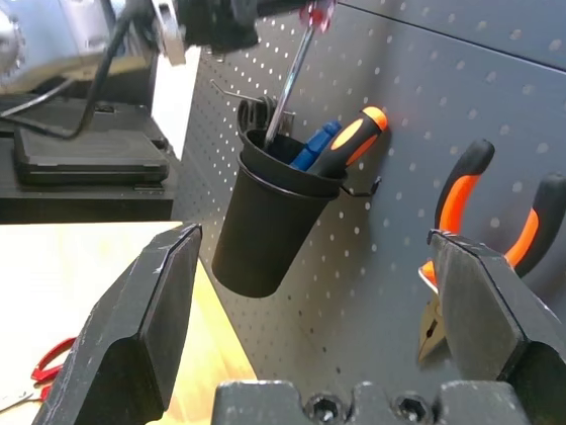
Input: Need depth of the cup near [269, 220] from the camera.
Output: 0.29 m from the camera.
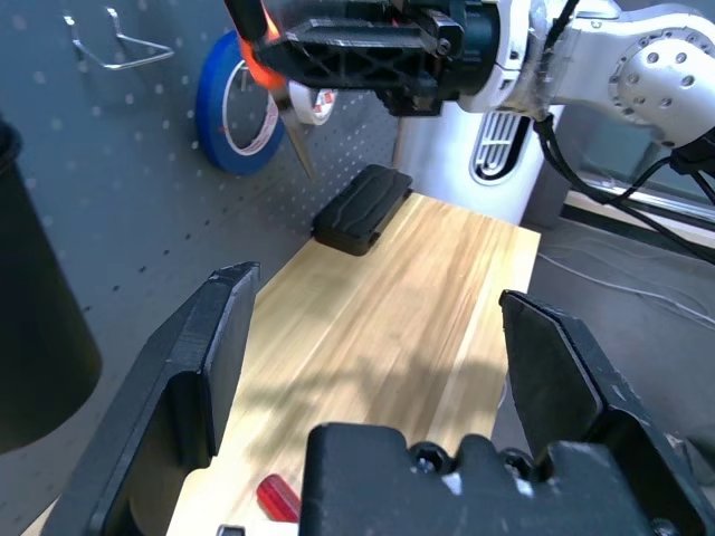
Input: Need depth of the spot at pixel [554, 295] from the camera.
Output: 1.42 m from the camera.
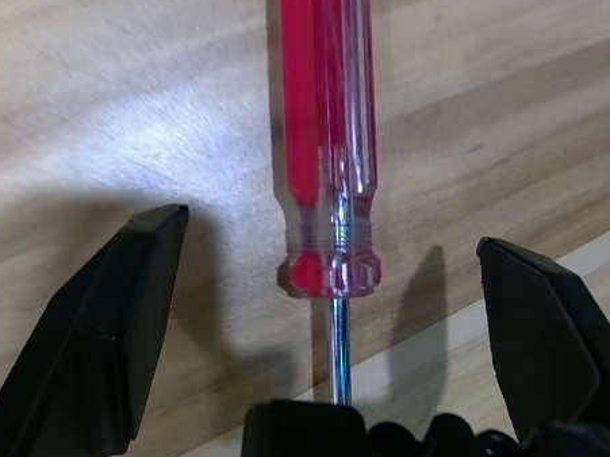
Input: Need depth of the screwdriver near [326, 177] from the camera.
Output: 0.12 m from the camera.
